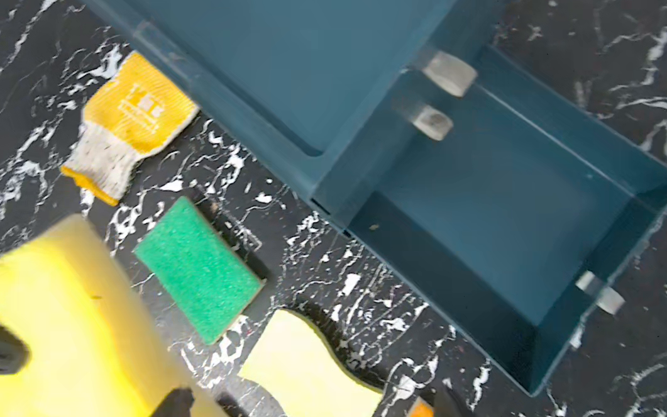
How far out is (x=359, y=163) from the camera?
0.218m

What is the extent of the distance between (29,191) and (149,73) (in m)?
0.185

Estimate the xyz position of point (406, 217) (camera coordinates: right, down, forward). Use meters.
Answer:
(0.065, 0.006, 0.391)

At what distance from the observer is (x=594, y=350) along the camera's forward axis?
365mm

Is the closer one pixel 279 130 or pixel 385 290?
pixel 279 130

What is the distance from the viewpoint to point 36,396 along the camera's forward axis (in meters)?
0.127

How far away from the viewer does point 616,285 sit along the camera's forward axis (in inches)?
14.50

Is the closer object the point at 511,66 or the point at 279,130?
the point at 279,130

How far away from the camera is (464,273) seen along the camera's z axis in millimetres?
379

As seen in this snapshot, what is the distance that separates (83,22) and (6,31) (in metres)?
0.109

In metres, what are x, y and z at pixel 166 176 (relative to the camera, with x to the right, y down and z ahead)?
(-0.176, -0.032, 0.432)

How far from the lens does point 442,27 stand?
188 mm

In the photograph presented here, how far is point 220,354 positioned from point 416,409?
181 mm

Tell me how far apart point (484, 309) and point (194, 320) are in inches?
10.11

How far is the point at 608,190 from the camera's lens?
37.3 cm

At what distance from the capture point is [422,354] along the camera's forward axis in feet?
1.248
